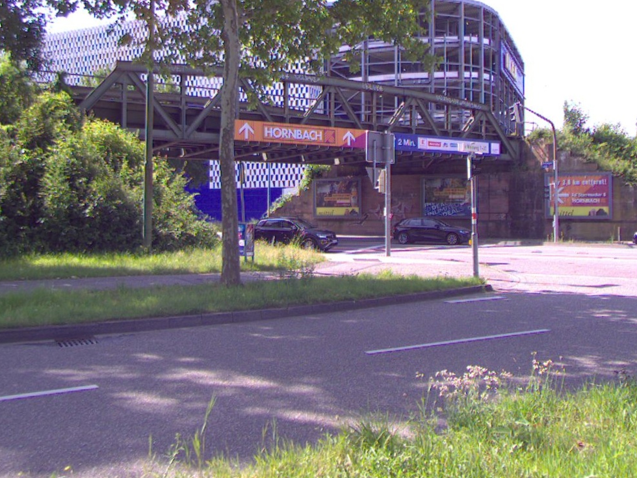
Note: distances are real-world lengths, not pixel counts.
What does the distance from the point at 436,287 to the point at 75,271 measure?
848cm

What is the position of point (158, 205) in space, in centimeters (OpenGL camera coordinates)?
(-545, 111, -2156)

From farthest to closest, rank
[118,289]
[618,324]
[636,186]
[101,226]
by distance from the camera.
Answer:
1. [636,186]
2. [101,226]
3. [118,289]
4. [618,324]

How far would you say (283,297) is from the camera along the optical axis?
34.9 feet

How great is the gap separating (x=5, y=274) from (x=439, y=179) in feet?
111

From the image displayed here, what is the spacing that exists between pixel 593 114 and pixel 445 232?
18.8 metres

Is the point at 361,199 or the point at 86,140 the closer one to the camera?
the point at 86,140

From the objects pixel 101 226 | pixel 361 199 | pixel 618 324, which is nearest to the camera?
pixel 618 324

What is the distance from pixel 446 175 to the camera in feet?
145

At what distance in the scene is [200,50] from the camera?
13.6m

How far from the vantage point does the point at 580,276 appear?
16.7 metres

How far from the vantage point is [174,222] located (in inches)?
877

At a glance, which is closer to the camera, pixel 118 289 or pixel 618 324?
pixel 618 324

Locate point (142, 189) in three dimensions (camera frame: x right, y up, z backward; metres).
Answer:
(-5.49, 1.49, -19.74)

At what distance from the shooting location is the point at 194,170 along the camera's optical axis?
63.6m

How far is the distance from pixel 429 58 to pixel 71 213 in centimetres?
1243

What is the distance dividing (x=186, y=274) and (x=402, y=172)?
32.1 m

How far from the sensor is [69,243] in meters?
19.8

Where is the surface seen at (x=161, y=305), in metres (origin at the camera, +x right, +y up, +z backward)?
(-2.35, -0.94, -9.58)

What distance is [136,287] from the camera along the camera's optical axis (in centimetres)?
1177

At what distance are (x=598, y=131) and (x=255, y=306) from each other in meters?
40.0

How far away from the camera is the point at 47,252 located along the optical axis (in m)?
18.6

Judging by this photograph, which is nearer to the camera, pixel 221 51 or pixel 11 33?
pixel 221 51
